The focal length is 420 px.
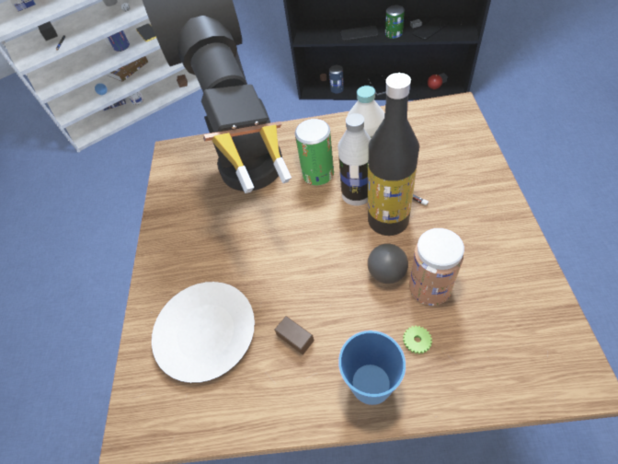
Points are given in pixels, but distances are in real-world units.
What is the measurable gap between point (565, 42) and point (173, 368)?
242.4 centimetres

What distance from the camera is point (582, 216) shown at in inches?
61.58

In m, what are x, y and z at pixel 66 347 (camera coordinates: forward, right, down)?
(1.491, -0.875, 0.417)

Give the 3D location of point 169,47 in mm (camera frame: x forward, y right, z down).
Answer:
(574, -193, -255)

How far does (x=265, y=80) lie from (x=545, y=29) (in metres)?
1.502

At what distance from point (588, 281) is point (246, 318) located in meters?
1.268

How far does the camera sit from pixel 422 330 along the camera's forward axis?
652 mm

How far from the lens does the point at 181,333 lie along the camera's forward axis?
0.697 meters

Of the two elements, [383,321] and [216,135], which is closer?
[216,135]

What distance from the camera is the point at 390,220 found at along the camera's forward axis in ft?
2.386

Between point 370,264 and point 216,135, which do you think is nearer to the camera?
point 216,135

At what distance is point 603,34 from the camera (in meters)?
2.151

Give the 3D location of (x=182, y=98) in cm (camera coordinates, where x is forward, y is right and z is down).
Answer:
(225.6, -68.6, -72.1)

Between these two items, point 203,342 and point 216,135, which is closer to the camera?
point 216,135

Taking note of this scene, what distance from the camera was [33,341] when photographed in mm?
1521

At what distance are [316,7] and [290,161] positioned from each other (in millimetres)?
1359

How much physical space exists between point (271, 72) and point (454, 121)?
161.0 cm

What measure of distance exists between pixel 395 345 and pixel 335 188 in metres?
0.383

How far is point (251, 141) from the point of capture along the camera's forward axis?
784 mm

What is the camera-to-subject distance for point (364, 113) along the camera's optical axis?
0.742 metres

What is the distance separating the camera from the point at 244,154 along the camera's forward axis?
799 mm
